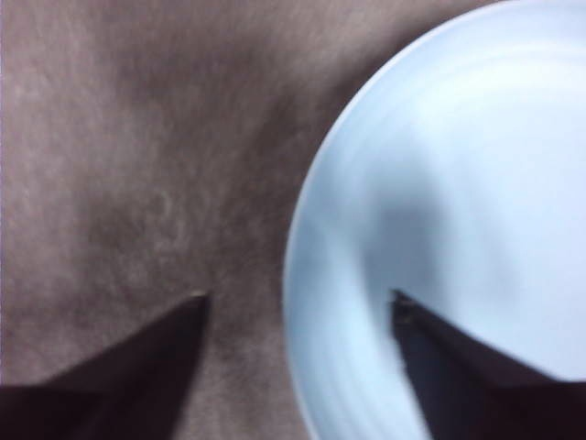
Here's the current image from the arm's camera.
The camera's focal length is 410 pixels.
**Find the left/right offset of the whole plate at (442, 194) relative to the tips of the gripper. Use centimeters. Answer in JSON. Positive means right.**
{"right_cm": 5.5}

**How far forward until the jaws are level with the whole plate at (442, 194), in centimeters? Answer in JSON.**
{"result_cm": 4.0}

